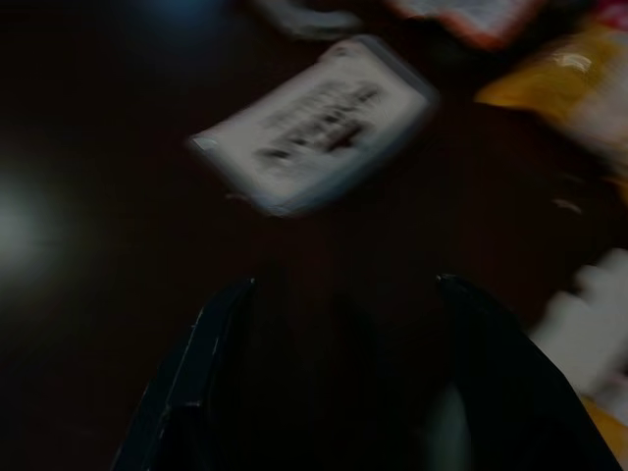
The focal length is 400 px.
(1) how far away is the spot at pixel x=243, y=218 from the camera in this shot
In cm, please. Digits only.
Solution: 14.3
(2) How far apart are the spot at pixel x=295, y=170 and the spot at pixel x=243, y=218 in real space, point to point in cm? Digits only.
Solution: 2.8
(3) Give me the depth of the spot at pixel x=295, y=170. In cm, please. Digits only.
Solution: 15.2
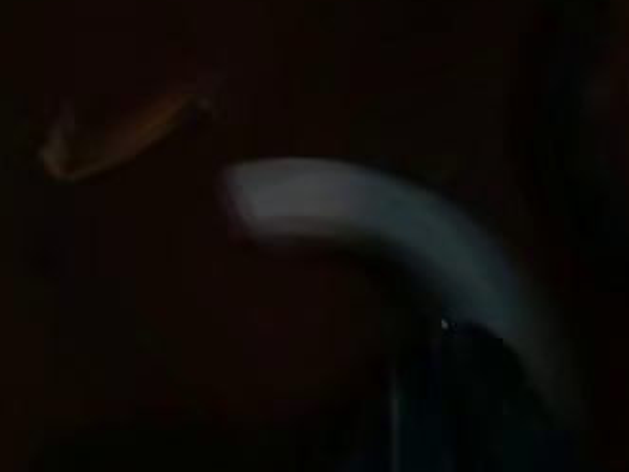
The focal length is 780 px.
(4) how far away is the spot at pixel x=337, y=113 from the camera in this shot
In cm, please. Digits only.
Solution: 10.9
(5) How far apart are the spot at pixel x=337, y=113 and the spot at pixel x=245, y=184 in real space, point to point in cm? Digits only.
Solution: 1.6
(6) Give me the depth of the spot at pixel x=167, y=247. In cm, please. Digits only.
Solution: 10.5
